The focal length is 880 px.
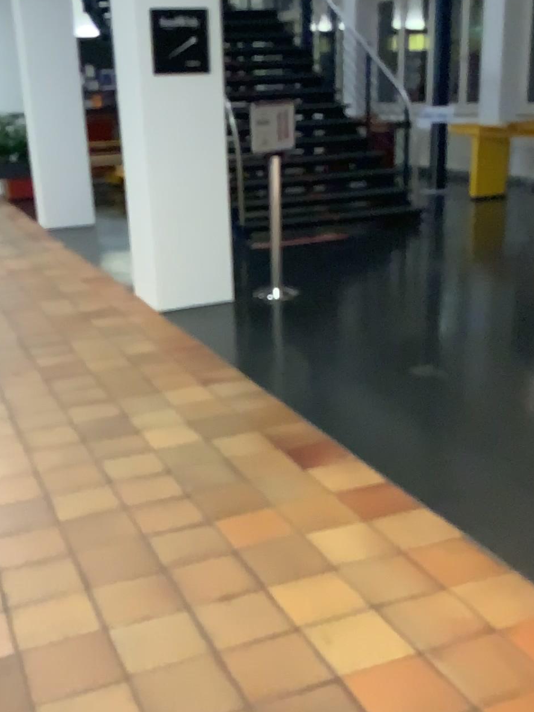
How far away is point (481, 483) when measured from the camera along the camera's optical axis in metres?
3.41

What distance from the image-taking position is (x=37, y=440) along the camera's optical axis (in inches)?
156

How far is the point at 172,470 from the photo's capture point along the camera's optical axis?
3.62 m

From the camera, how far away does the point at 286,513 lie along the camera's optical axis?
3226 mm

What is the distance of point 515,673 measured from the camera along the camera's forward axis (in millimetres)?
2287

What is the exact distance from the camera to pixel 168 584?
277 centimetres

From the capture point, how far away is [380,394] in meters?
4.39

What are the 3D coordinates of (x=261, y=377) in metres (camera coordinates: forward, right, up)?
(4.74, -0.03, -0.12)

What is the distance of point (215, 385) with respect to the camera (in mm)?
4596

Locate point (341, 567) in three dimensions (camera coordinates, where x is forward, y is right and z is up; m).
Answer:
(2.83, 0.24, -0.68)

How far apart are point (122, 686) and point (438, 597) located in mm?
976

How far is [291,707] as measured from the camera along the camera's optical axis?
86.3 inches

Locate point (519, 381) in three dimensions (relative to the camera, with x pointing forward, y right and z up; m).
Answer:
(4.48, 1.27, -0.13)
